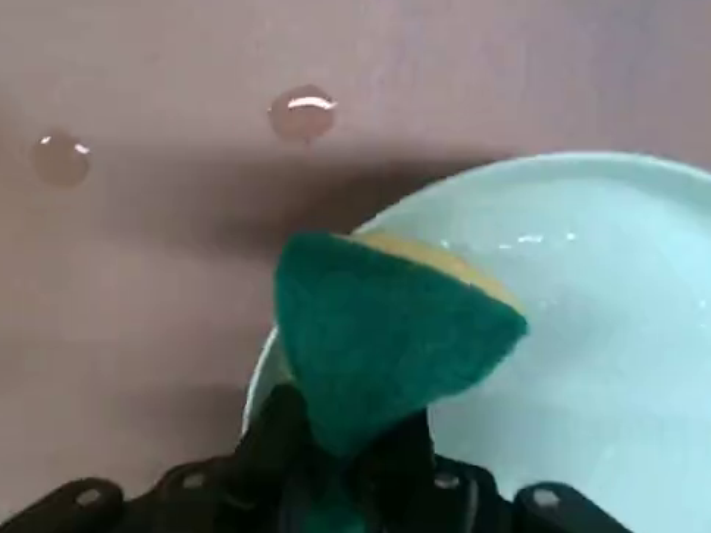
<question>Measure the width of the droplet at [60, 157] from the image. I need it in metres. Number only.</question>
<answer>0.017</answer>
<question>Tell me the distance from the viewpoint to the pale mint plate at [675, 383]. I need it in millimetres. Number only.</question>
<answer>173</answer>
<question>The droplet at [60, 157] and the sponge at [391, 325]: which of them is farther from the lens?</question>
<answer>droplet</answer>
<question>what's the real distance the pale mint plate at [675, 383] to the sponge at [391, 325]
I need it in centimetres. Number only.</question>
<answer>10.3</answer>
